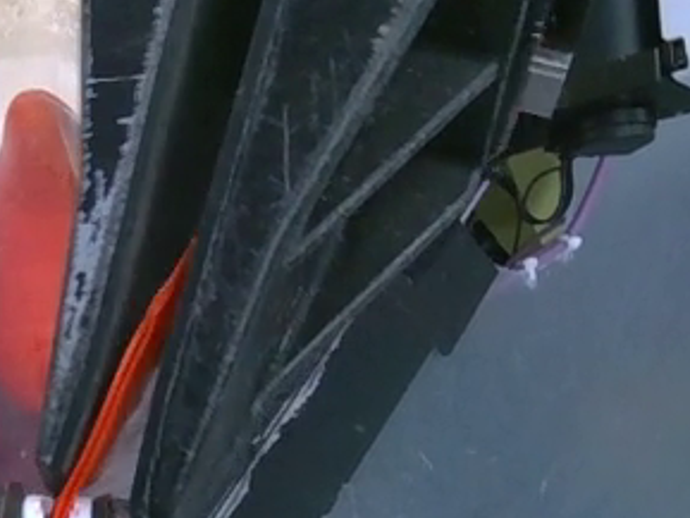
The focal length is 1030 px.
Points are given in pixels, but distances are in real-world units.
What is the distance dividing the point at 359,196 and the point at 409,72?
2.0 cm

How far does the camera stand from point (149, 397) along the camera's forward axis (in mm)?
132

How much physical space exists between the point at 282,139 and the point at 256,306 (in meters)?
0.020

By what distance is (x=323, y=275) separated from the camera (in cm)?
14.9

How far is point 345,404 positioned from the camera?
1.720 feet

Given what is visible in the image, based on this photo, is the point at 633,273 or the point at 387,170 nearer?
the point at 387,170

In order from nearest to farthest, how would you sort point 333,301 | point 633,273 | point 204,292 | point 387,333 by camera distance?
point 204,292 → point 333,301 → point 387,333 → point 633,273

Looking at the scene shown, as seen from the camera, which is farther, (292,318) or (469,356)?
(469,356)

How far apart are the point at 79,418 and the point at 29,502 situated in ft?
0.042

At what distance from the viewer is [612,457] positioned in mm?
655

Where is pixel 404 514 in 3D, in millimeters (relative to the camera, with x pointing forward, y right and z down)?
(541, 29, 132)

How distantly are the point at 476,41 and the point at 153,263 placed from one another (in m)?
0.054

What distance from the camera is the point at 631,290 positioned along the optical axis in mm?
685

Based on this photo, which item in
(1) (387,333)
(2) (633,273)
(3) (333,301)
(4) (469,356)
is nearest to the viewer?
(3) (333,301)

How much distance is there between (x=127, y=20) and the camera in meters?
0.119

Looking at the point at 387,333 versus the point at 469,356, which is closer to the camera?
the point at 387,333

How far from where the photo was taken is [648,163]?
0.711 meters

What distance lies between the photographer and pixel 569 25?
17.0 cm

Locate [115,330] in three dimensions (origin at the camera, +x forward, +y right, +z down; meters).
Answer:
(0.126, -0.029, 0.009)

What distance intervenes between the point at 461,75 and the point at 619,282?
0.552 meters

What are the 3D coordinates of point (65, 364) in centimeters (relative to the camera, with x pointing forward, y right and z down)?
(12.5, -3.5, 1.3)

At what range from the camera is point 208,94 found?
131 mm

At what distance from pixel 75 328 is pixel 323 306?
39 millimetres
